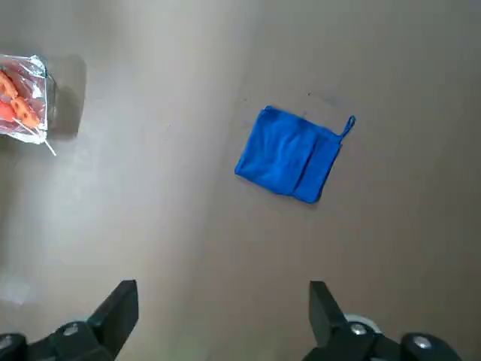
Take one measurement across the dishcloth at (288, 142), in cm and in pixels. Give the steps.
Physical size ≈ 17.3 cm
Edge pixels: (252, 126), (333, 163)
Size in the image = √((333 - 252)² + (163 - 126)²) = 89 px
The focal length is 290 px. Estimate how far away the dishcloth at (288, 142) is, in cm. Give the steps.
Distance from the camera = focal length × physical size / size in the image = 290 × 17.3 / 89 = 56.4 cm
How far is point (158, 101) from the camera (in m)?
0.57
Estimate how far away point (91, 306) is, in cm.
63.6
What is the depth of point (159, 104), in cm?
56.7
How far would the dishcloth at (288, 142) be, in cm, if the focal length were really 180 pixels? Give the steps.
Distance from the camera = focal length × physical size / size in the image = 180 × 17.3 / 89 = 35.0 cm
